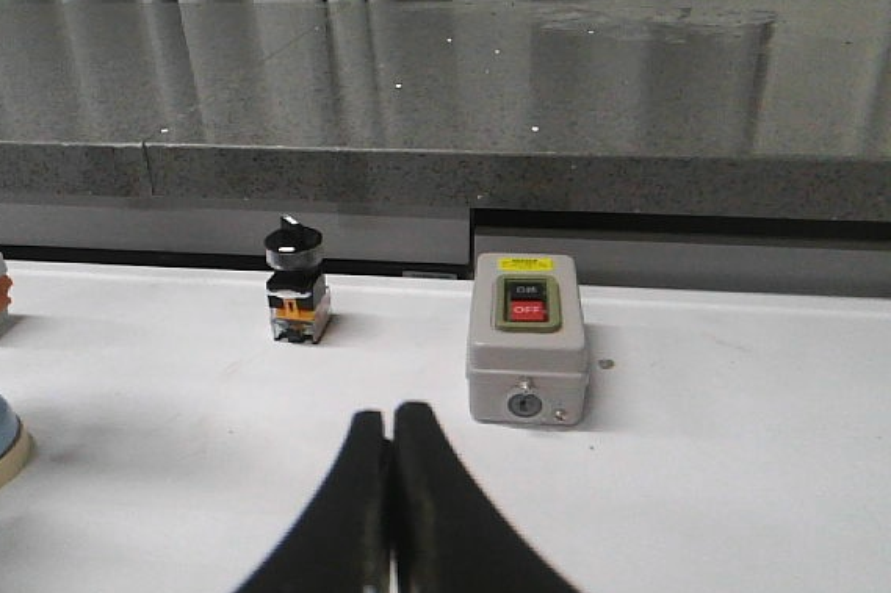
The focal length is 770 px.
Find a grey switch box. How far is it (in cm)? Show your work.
Location: (526, 351)
Opposite edges: (468, 339), (584, 339)
Apparent size = 584 - 468 = 116 px
Actual size ≈ 5.6 cm
Distance = focal length × actual size / apparent size = 770 × 5.6 / 116 = 37.2 cm
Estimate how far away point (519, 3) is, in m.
1.004
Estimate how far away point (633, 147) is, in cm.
48.2
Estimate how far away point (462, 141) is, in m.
0.505
